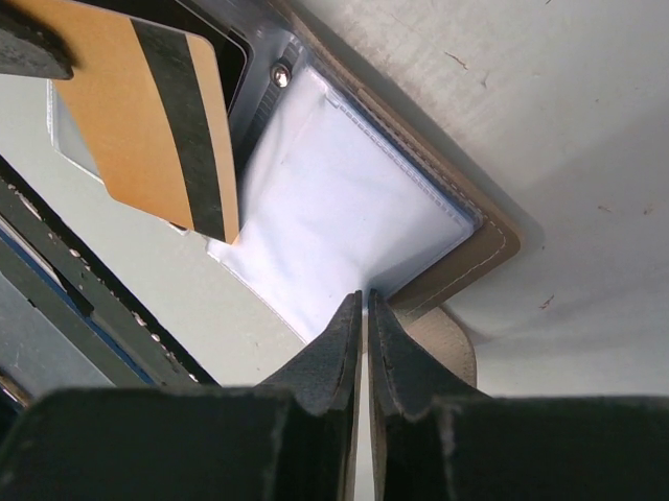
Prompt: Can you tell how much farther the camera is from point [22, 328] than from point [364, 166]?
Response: about 28.9cm

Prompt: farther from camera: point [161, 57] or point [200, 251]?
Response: point [200, 251]

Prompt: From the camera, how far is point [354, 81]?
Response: about 11.4cm

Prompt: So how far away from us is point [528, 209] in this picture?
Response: about 11.2cm

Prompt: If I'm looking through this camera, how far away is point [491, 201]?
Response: about 11.6cm

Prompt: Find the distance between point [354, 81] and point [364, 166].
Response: about 2.2cm

